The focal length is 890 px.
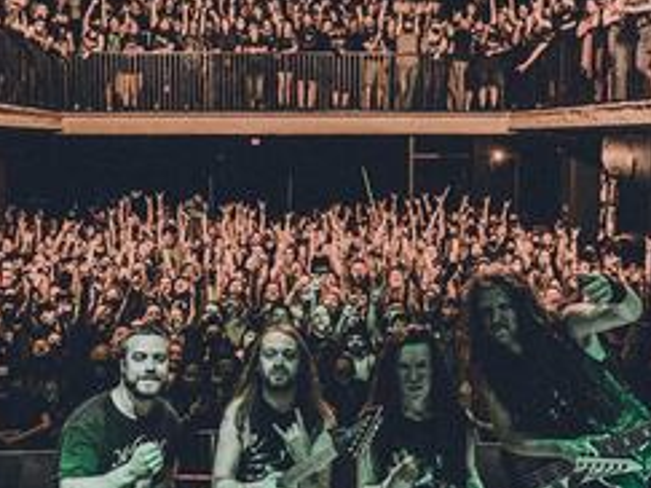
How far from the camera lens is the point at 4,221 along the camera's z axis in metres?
14.0

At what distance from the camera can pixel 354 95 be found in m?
13.7

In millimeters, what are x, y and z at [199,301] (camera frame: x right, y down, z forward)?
(-1124, 506, 7967)

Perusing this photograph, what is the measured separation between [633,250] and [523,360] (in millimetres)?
10223

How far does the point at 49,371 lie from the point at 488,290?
3034 millimetres

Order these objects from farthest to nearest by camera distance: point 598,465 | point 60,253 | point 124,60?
point 124,60, point 60,253, point 598,465

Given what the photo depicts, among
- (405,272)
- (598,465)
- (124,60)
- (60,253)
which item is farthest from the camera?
(124,60)

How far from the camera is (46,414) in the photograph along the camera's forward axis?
5.29 m

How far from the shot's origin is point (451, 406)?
11.9 feet

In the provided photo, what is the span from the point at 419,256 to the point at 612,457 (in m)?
6.03

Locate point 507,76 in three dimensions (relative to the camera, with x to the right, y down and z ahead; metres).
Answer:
(2.80, -2.59, 13.72)

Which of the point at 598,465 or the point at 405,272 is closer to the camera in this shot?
the point at 598,465

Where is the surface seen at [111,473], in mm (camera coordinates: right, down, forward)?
(-831, 884, 3485)

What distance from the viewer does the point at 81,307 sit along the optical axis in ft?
25.1

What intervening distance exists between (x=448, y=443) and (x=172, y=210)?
14.1 m

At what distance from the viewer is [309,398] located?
12.2 feet

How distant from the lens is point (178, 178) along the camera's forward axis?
17.6 m

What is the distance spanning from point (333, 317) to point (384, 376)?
9.98 ft

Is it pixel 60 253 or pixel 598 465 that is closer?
pixel 598 465

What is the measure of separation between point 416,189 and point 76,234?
8.34 metres

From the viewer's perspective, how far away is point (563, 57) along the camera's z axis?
38.5 feet

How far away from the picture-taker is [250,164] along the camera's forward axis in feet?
58.3

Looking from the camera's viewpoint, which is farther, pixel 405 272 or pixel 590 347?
pixel 405 272
